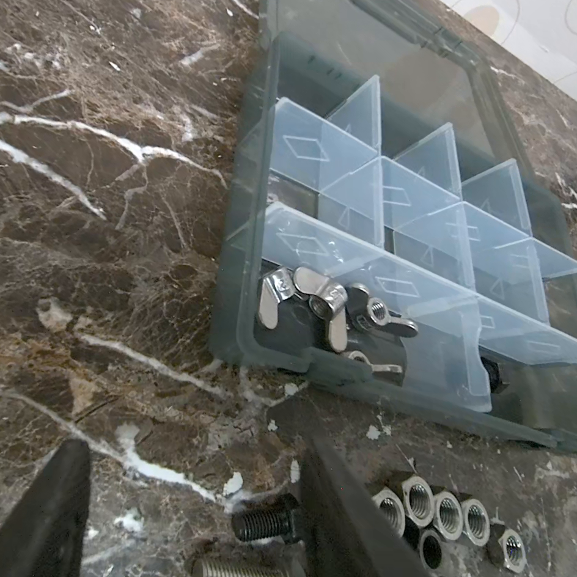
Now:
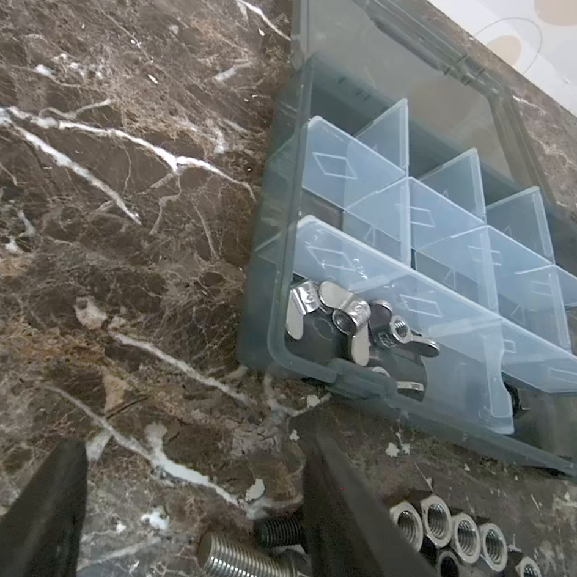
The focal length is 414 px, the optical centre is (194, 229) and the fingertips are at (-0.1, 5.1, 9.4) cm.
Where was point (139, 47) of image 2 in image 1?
[98, 33]
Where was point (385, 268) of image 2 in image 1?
[360, 251]
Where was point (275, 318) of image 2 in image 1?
[244, 310]
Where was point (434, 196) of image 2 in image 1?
[409, 175]
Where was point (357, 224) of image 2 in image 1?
[332, 205]
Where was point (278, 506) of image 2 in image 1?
[257, 499]
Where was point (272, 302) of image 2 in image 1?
[241, 295]
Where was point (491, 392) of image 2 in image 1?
[468, 370]
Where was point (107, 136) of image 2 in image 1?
[67, 129]
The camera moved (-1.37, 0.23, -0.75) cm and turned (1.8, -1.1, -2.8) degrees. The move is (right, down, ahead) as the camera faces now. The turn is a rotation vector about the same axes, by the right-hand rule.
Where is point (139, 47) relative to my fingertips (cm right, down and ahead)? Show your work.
In image 1: (98, 33)
Lens distortion: small
Corrected for the turn = (98, 33) rotated by (-1.8, 1.1, 2.8) degrees = (117, 45)
Parallax in x = 117 - 139 = -22 px
Pixels from centre = 117 - 194 = -77 px
Depth = (focal length × move right - pixels from centre × move ahead) / parallax = (414 × (-1.37) - (-77) × (-0.75)) / (-22) = (-567.18 - 57.75) / (-22) = -624.93 / (-22) = 28.4 cm
Right of the camera ≈ -3.8 cm
Down from the camera ≈ -11.7 cm
From the fingertips = (right, down, depth) - fingertips = (-3.8, -11.7, 28.4) - (-0.1, 5.1, 9.4) = (-3.7, -16.8, 19.0) cm
Between the fingers? no
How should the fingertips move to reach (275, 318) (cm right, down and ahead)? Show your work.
In image 1: (244, 310)
Lens distortion: small
Corrected for the turn = (244, 310) rotated by (-1.8, 1.1, 2.8) degrees = (248, 326)
Parallax in x = 248 - 275 = -27 px
Pixels from centre = 248 - 194 = 54 px
Depth = (focal length × move right - pixels from centre × move ahead) / parallax = (414 × (-1.37) - 54 × (-0.75)) / (-27) = (-567.18 - (-40.5)) / (-27) = -526.68 / (-27) = 19.5 cm
Right of the camera ≈ 3.9 cm
Down from the camera ≈ 3.9 cm
From the fingertips = (right, down, depth) - fingertips = (3.9, 3.9, 19.5) - (-0.1, 5.1, 9.4) = (4.0, -1.2, 10.1) cm
Between the fingers? no
